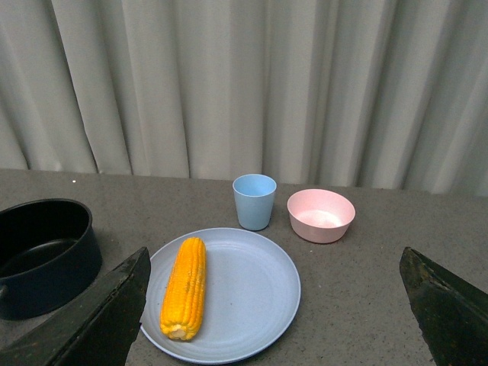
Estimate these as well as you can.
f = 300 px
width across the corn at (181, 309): 4.8 centimeters
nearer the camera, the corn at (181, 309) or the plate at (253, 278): The corn
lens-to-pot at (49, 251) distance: 50.3 centimeters
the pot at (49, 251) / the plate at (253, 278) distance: 34.4 centimeters
